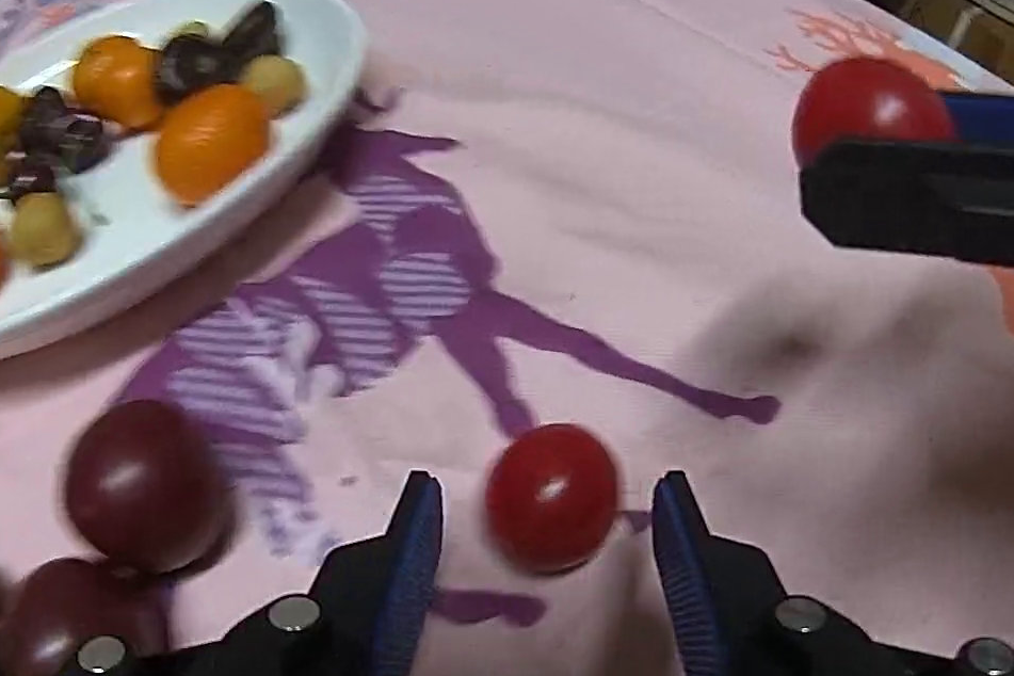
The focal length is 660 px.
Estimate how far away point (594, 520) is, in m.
0.134
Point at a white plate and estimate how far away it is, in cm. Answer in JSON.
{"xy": [154, 266], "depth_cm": 15.5}
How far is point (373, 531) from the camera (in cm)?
14.8
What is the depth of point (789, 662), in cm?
7.0
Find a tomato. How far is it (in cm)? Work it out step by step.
Location: (550, 496)
Edges: (552, 424), (552, 573)
Size in pixels = 573 - 424 = 149 px
Physical size: about 3.2 cm
Distance = focal length * physical size / size in pixels = 660 * 3.2 / 149 = 14.2 cm
